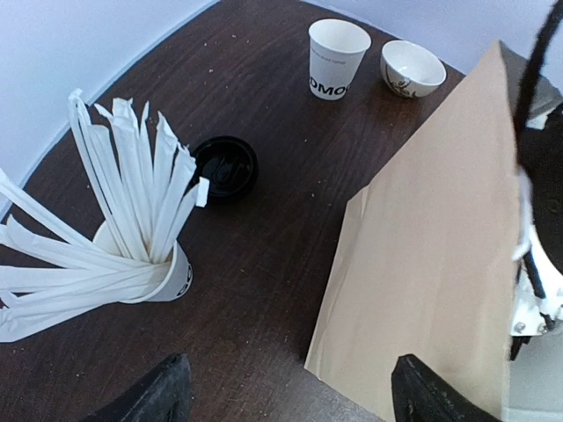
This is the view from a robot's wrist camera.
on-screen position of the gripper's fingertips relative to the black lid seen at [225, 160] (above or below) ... Below.
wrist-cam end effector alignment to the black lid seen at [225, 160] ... Left 3 inches, up 0 inches.
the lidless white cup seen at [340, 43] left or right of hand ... Right.
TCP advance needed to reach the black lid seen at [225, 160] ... 12 inches.
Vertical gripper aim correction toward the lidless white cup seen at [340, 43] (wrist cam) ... Up.
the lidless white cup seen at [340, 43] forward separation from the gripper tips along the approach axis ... 15 inches.
